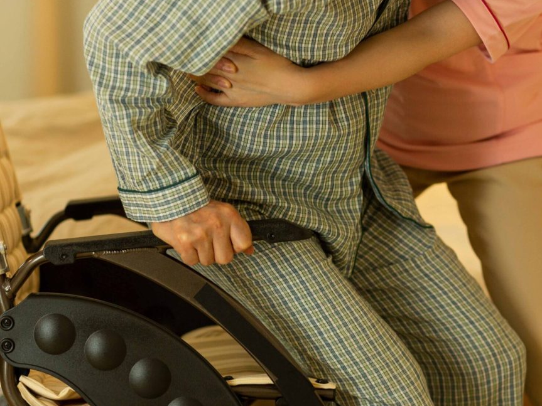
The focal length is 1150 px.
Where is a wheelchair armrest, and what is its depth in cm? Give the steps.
Location: (151, 240)
Opposite edges: (43, 250), (311, 231)
Size in the image = √((311 − 43)² + (250 − 231)²) = 269 px
Real size ≈ 30.9 cm
Distance = focal length × real size / size in the image = 1150 × 30.9 / 269 = 132.1 cm
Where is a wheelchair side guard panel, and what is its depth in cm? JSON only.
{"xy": [234, 327], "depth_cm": 135.1}
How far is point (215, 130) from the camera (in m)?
1.427
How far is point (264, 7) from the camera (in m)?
1.279
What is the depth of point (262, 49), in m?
1.368
